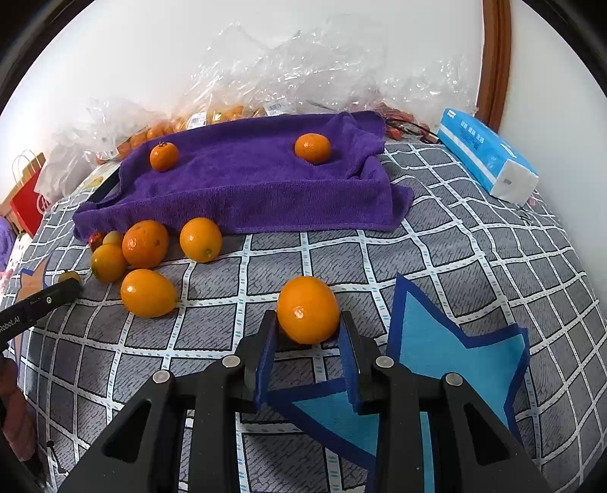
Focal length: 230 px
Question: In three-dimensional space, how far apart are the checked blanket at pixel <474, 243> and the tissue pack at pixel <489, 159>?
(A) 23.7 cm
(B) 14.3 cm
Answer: B

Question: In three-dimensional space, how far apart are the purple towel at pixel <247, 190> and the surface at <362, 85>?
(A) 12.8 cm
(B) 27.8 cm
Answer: B

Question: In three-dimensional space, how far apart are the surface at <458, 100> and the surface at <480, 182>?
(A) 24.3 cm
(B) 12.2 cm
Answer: A

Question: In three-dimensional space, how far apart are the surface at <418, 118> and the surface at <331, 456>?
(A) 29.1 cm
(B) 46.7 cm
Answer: B

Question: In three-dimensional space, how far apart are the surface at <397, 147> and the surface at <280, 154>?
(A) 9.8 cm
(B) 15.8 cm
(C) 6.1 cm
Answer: B

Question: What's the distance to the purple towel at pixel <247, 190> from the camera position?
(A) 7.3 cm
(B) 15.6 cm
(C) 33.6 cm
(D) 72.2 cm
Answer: B

